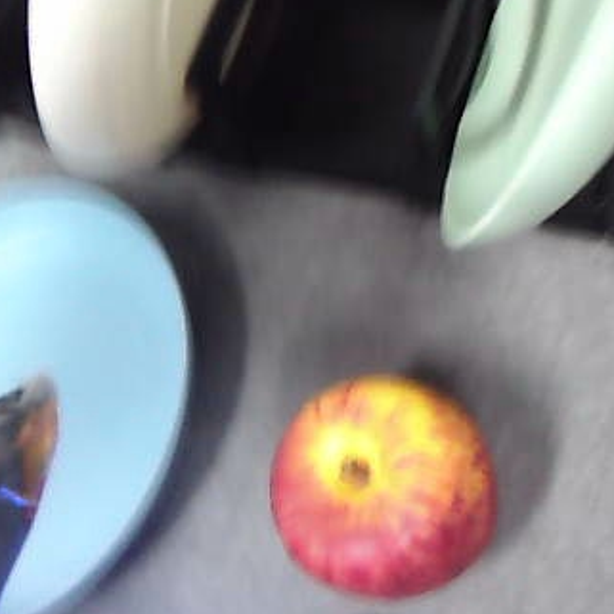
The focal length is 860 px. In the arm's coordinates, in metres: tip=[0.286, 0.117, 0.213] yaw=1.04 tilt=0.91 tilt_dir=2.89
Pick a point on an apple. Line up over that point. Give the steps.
Apple: pixel (385, 488)
Going straight down, the gripper lands at: (540, 569)
Error right in the image ≈ -0.037 m
Error up in the image ≈ 0.016 m
Image right, in the arm's axes = (cos(yaw), sin(yaw)) = (cos(1.04), sin(1.04)) = (0.506, 0.862)
Image up, in the arm's axes = (-sin(yaw), cos(yaw)) = (-0.862, 0.506)
Move = error right × image right + error up × image up = -0.037 × (0.506, 0.862) + 0.016 × (-0.862, 0.506) = (-0.033, -0.024) m
Goal = tip + move = (0.286, 0.117) + (-0.033, -0.024) = (0.253, 0.093) m
Distance to move = √((-0.033)² + (-0.024)²) = 0.041 m
Lined up before moving (within 0.02 m)? 0.041 ≥ 0.02, so no
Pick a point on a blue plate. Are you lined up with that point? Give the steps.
Blue plate: pixel (35, 278)
Going straight down, the gripper lands at: (540, 569)
Error right in the image ≈ -0.232 m
Error up in the image ≈ 0.140 m
Image right, in the arm's axes = (cos(yaw), sin(yaw)) = (cos(1.04), sin(1.04)) = (0.506, 0.862)
Image up, in the arm's axes = (-sin(yaw), cos(yaw)) = (-0.862, 0.506)
Move = error right × image right + error up × image up = -0.232 × (0.506, 0.862) + 0.140 × (-0.862, 0.506) = (-0.238, -0.129) m
Goal = tip + move = (0.286, 0.117) + (-0.238, -0.129) = (0.048, -0.012) m
Distance to move = √((-0.238)² + (-0.129)²) = 0.271 m
Lined up (within 0.02 m)? 0.271 ≥ 0.02, so no
